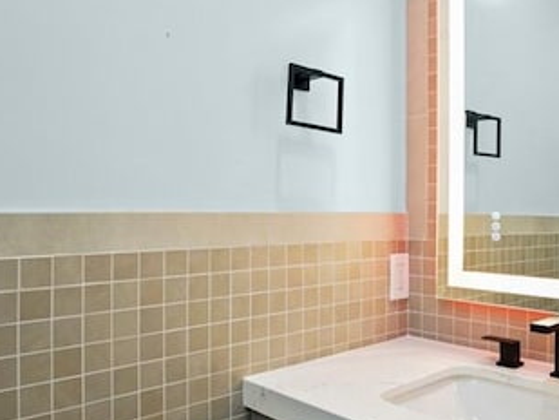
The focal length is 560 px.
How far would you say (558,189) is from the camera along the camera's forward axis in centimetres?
138

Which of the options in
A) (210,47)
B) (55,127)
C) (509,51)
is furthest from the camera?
(509,51)

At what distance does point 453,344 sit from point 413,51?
862 millimetres

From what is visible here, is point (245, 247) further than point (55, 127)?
Yes

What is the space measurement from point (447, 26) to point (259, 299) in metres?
0.93

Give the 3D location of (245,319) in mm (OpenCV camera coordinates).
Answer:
(-76, 249, 1296)

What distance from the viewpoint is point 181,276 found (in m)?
1.20

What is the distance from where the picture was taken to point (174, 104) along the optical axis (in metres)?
1.19

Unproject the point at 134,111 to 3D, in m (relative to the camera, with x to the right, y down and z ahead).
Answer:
(-0.29, -0.20, 1.13)

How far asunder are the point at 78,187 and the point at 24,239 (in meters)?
0.13

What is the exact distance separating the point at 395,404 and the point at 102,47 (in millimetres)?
933

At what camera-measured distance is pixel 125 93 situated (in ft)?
3.69

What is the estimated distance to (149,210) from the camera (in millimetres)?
1154

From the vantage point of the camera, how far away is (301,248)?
1404mm

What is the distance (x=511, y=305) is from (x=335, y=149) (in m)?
0.61

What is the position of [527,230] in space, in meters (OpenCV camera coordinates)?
(0.65, 0.05, 1.43)

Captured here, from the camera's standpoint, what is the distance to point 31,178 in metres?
1.01

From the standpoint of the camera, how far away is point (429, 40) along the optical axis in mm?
1600

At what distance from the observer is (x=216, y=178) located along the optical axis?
4.11 ft

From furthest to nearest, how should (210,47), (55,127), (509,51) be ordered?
1. (509,51)
2. (210,47)
3. (55,127)

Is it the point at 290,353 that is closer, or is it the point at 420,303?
the point at 290,353

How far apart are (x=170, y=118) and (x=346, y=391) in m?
0.68
